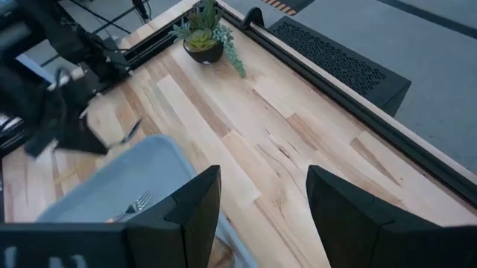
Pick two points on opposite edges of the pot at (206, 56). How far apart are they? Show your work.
Actual size ≈ 8.7 cm
Edges: (187, 52), (222, 53)
Apparent size = √((222 - 187)² + (53 - 52)²) = 35 px
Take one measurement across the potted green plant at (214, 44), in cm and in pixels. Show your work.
Actual size ≈ 11.3 cm
Edges: (194, 59), (231, 33)
Apparent size = √((231 - 194)² + (59 - 33)²) = 45 px
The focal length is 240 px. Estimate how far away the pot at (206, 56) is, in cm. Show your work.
Distance = focal length · actual size / apparent size = 240 · 8.7 / 35 = 59.7 cm
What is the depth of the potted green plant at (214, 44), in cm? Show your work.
Distance = focal length · actual size / apparent size = 240 · 11.3 / 45 = 60.3 cm
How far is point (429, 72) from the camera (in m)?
1.406
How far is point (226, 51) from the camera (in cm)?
64.3
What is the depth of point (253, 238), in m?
0.398
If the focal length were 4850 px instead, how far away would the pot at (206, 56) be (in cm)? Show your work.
Distance = focal length · actual size / apparent size = 4850 · 8.7 / 35 = 1205.6 cm
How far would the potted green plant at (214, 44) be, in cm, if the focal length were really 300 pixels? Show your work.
Distance = focal length · actual size / apparent size = 300 · 11.3 / 45 = 75.3 cm
